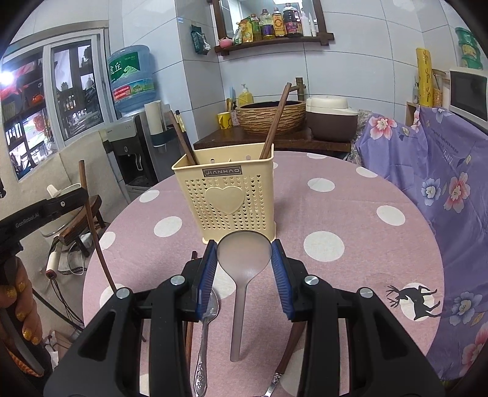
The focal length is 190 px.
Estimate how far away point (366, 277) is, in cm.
21.6
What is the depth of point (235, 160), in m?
0.299
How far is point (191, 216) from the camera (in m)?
0.408
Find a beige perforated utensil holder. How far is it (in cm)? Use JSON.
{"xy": [227, 192], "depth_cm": 25.7}
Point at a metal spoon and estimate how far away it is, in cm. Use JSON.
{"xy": [212, 309], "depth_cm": 21.8}
